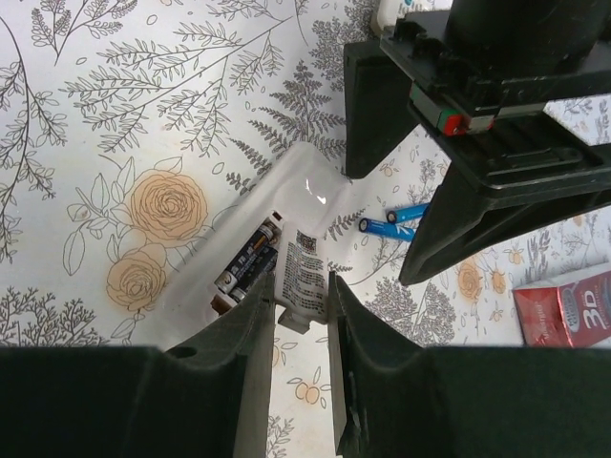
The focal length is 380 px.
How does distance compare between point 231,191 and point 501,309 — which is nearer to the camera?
point 231,191

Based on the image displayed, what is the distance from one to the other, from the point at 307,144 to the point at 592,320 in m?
0.29

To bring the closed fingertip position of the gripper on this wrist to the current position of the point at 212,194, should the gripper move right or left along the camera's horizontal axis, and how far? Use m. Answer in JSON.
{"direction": "left", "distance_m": 0.051}

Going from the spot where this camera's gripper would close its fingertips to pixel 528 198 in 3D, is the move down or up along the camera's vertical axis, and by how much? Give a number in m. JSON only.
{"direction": "up", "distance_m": 0.031}

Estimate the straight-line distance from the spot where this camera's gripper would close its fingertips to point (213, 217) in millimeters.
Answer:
81

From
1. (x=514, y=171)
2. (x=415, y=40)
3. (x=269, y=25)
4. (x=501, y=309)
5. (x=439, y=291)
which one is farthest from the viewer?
(x=501, y=309)

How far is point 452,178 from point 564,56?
0.06 metres

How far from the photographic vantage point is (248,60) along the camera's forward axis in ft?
0.77

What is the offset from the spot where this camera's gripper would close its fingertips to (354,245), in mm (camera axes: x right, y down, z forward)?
(34, -11, 103)

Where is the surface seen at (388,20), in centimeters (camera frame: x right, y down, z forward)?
(6.1, -15.8, 27.5)

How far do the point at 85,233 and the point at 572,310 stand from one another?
1.179ft

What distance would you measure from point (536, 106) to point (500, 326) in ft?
0.75

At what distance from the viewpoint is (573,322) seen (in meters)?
0.31

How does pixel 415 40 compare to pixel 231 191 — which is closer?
pixel 415 40

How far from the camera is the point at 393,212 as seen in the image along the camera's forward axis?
0.27 metres

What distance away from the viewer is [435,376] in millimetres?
37

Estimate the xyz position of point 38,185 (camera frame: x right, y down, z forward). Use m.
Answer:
(-0.121, -0.022, 0.169)

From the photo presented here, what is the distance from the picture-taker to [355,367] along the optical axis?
7.3 cm

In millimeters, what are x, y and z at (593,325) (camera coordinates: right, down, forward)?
(249, 80, 321)

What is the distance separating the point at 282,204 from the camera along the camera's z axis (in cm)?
22.6

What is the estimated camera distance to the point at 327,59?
0.27 m

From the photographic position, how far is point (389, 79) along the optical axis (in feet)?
0.67

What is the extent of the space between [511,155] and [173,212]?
0.16m

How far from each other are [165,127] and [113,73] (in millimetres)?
36

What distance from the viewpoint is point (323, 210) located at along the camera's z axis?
24.2 centimetres

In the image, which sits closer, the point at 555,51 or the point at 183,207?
the point at 555,51

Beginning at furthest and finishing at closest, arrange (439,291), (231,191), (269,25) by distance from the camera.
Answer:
1. (439,291)
2. (269,25)
3. (231,191)
